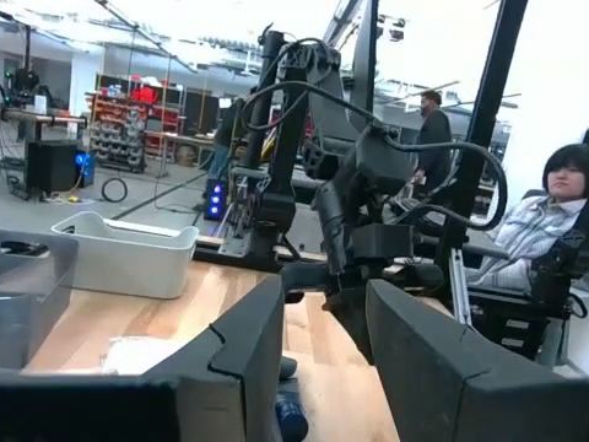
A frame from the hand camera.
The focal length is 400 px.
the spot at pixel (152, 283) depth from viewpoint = 47.4 cm
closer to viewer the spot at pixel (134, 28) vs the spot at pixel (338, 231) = The spot at pixel (338, 231)
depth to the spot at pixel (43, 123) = 354.4 cm
